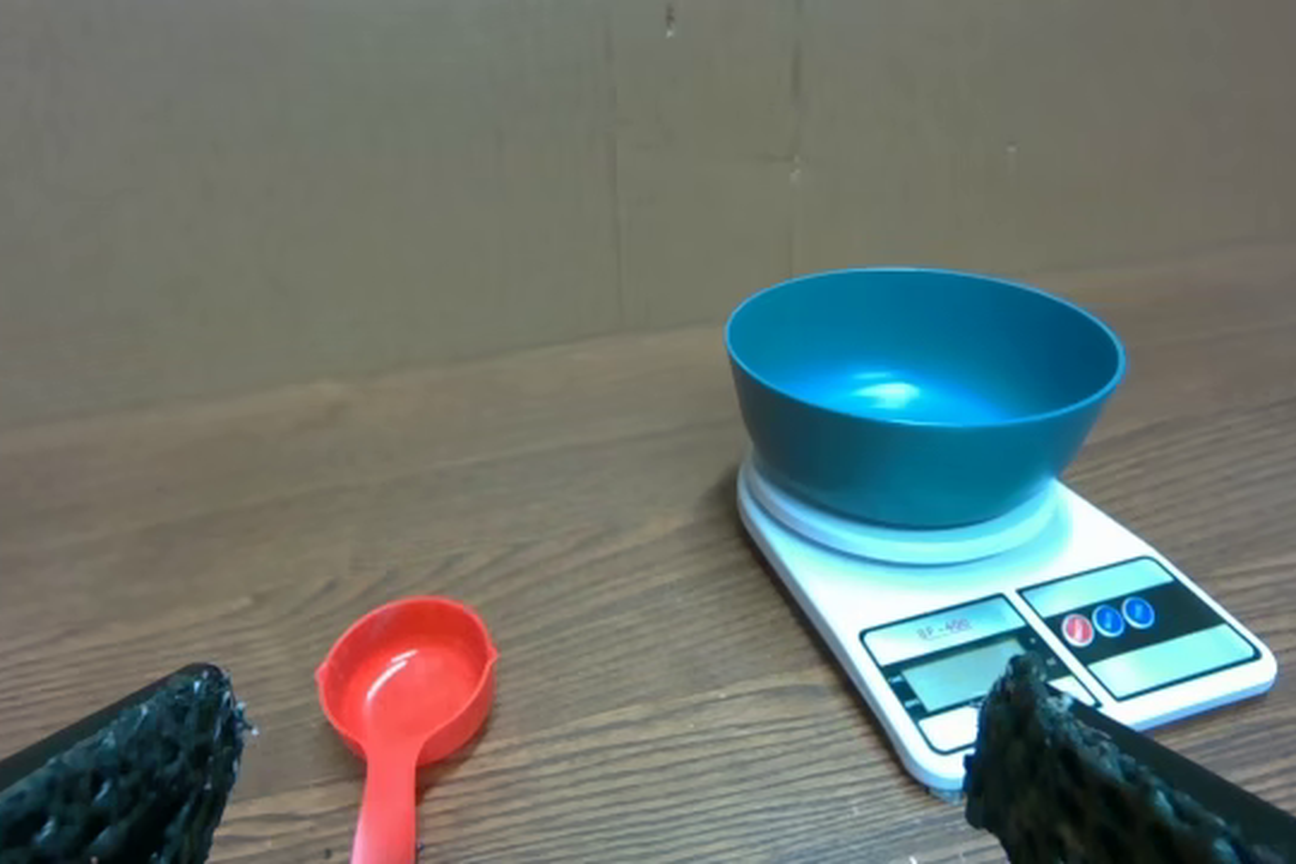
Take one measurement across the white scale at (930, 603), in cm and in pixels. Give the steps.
Real size ≈ 16.9 cm
Opposite edges: (814, 622), (1273, 658)
Size in the image = √((1273 - 814)² + (658 - 622)²) = 460 px
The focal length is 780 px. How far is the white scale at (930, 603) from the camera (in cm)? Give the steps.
Depth = focal length × real size / size in the image = 780 × 16.9 / 460 = 28.7 cm
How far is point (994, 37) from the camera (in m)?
0.597
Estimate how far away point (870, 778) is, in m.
0.272
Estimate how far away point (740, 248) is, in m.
0.628
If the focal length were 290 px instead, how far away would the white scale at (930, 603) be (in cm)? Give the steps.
Depth = focal length × real size / size in the image = 290 × 16.9 / 460 = 10.7 cm
